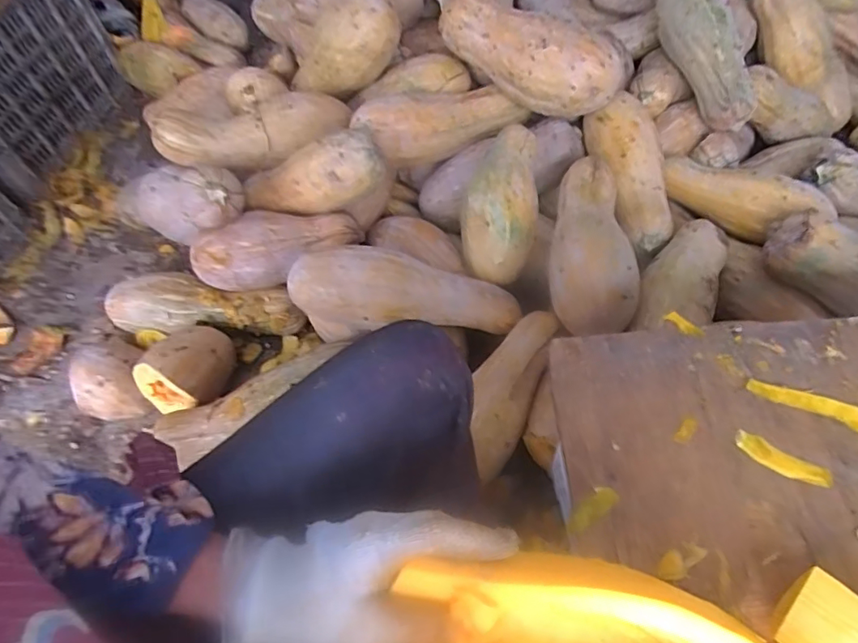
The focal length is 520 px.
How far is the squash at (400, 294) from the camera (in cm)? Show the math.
Edges: (289, 297), (507, 291)
Physical size ≈ 33.8 cm
Size in the image = √((507 − 289)² + (297 − 291)²) = 218 px
Distance = focal length × physical size ÷ size in the image = 520 × 33.8 ÷ 218 = 80.6 cm
